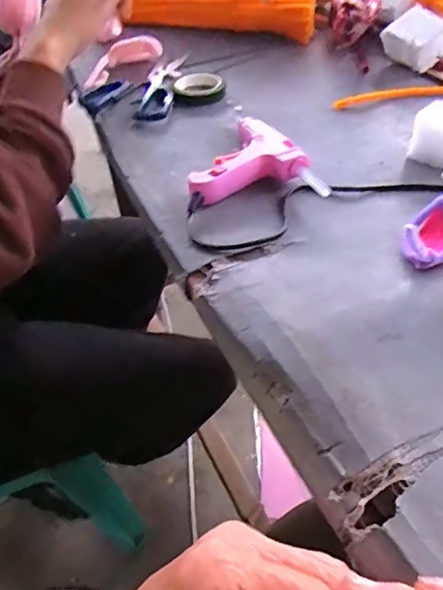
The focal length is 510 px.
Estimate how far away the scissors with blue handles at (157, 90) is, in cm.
59.4
